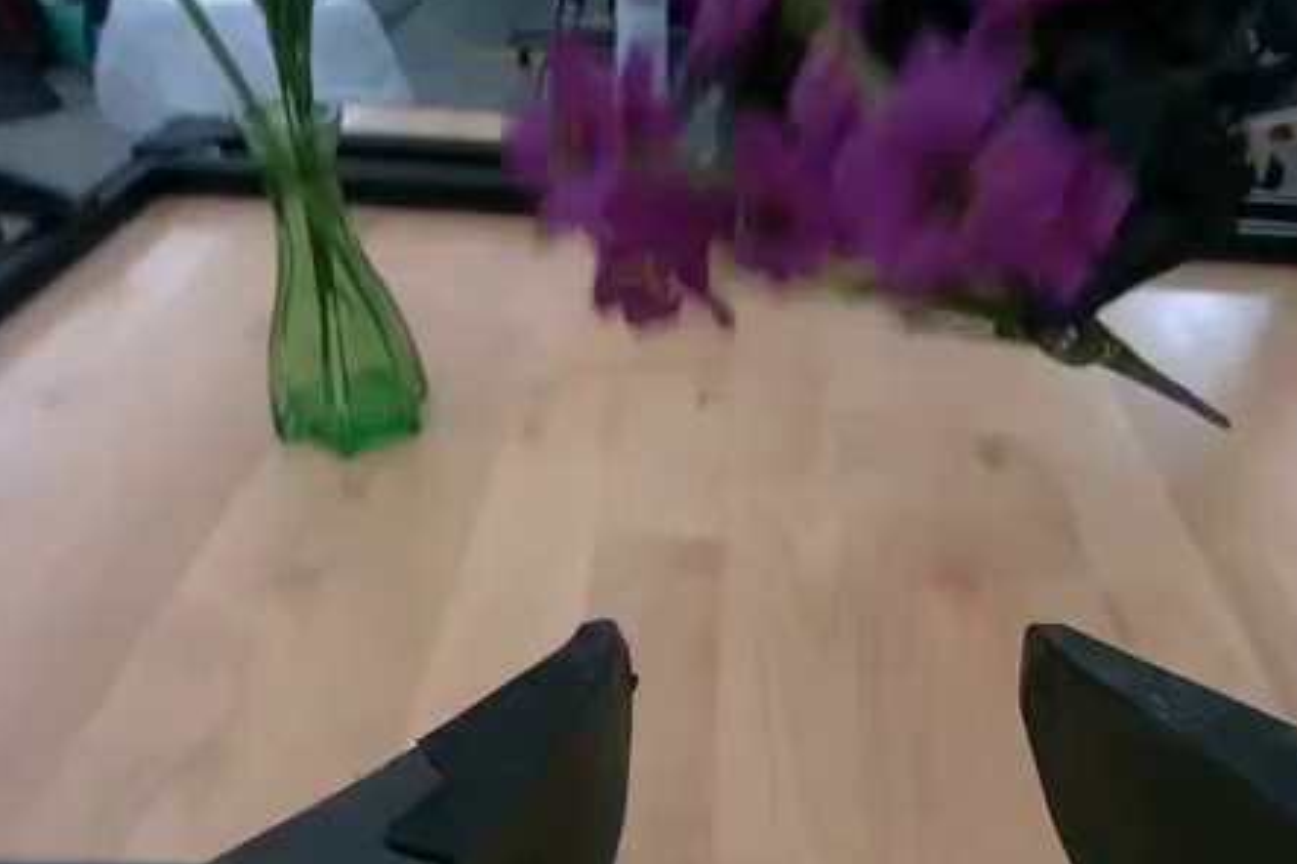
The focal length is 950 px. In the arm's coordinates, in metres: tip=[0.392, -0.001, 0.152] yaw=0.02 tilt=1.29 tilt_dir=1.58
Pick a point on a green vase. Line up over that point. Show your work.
Green vase: at (341, 352)
Going straight down, the gripper lands: below the image
Gap right in the image ≈ -0.165 m
Gap up in the image ≈ 0.262 m
Image right, in the arm's axes = (cos(yaw), sin(yaw)) = (cos(0.02), sin(0.02)) = (1.000, 0.020)
Image up, in the arm's axes = (-sin(yaw), cos(yaw)) = (-0.020, 1.000)
Move = gap right * image right + gap up * image up = -0.165 * (1.000, 0.020) + 0.262 * (-0.020, 1.000) = (-0.170, 0.259) m
Target = tip + move = (0.392, -0.001) + (-0.170, 0.259) = (0.222, 0.258) m
Length of the move = sqrt((-0.170)^2 + 0.259^2) = 0.310 m
Lined up to begin with (within 0.02 m)? 0.310 >= 0.02, so no
